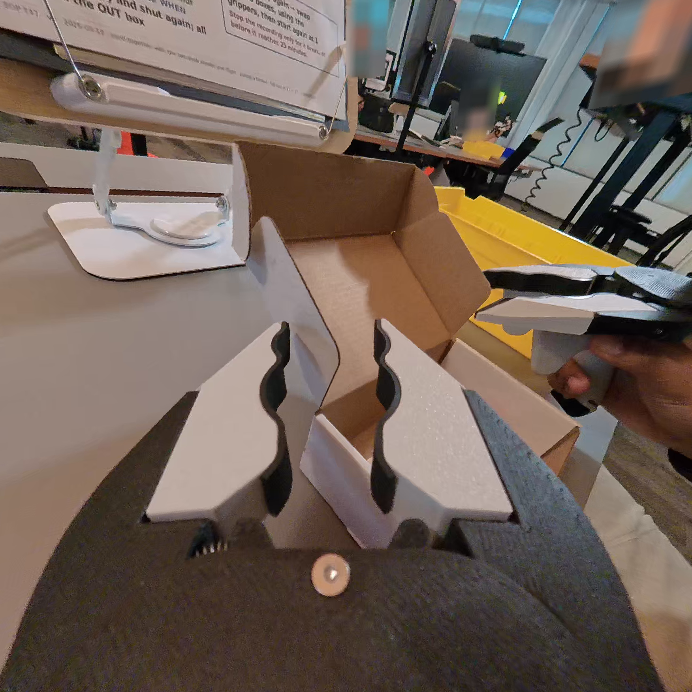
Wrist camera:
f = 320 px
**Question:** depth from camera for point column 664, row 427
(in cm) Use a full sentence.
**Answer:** Measured from the camera, point column 664, row 427 is 24.4 cm away.

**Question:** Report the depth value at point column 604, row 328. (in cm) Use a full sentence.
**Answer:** The distance from the camera to point column 604, row 328 is 20.2 cm.

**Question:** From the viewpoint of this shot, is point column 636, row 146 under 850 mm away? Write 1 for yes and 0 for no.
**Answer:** 0

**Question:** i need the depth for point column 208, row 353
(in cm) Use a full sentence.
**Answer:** Point column 208, row 353 is at a depth of 24.7 cm.

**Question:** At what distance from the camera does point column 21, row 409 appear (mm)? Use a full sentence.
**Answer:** The distance from the camera to point column 21, row 409 is 173 mm.

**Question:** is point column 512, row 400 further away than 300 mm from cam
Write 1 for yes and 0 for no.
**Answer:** 0

